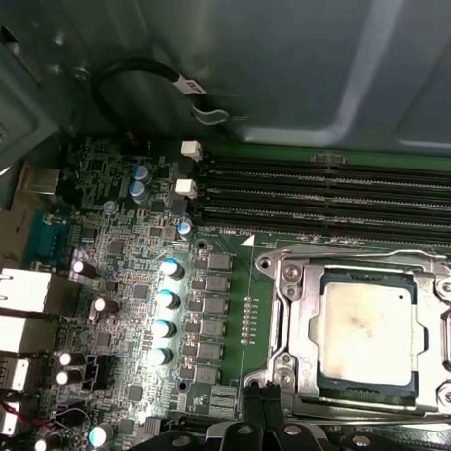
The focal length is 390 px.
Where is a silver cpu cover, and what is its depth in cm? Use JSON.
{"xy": [366, 321], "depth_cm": 16.8}
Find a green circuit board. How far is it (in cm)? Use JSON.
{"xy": [127, 243], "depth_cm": 19.4}
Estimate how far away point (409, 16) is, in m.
0.119
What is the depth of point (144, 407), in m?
0.174
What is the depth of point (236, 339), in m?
0.178
